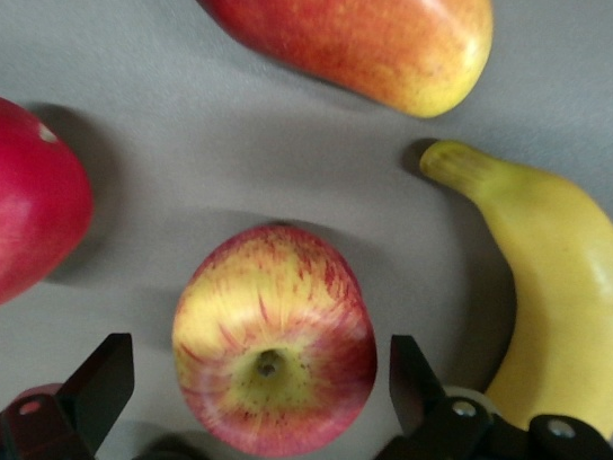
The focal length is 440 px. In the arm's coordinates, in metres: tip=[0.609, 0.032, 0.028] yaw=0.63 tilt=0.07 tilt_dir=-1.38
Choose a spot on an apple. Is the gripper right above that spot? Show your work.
Apple: at (274, 338)
Where the gripper would land: (261, 359)
Offset right in the picture ~ 0.007 m
Offset up in the picture ~ 0.025 m
Picture right, in the arm's axes = (cos(yaw), sin(yaw)) = (cos(0.63), sin(0.63)) = (0.808, 0.589)
Picture up, in the arm's axes = (-sin(yaw), cos(yaw)) = (-0.589, 0.808)
Move = offset right * picture right + offset up * picture up = 0.007 * (0.808, 0.589) + 0.025 * (-0.589, 0.808) = (-0.009, 0.024) m
Goal = tip + move = (0.609, 0.032) + (-0.009, 0.024) = (0.600, 0.056) m
Distance to move = sqrt((-0.009)**2 + 0.024**2) = 0.026 m
Lined up (within 0.02 m)? 0.026 >= 0.02, so no
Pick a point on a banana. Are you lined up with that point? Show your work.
Banana: at (571, 361)
Where the gripper would land: (261, 359)
Offset right in the picture ~ 0.114 m
Offset up in the picture ~ 0.000 m
Picture right, in the arm's axes = (cos(yaw), sin(yaw)) = (cos(0.63), sin(0.63)) = (0.808, 0.589)
Picture up, in the arm's axes = (-sin(yaw), cos(yaw)) = (-0.589, 0.808)
Move = offset right * picture right + offset up * picture up = 0.114 * (0.808, 0.589) + 0.000 * (-0.589, 0.808) = (0.092, 0.067) m
Goal = tip + move = (0.609, 0.032) + (0.092, 0.067) = (0.701, 0.099) m
Distance to move = sqrt(0.092**2 + 0.067**2) = 0.114 m
Lined up (within 0.02 m)? 0.114 >= 0.02, so no
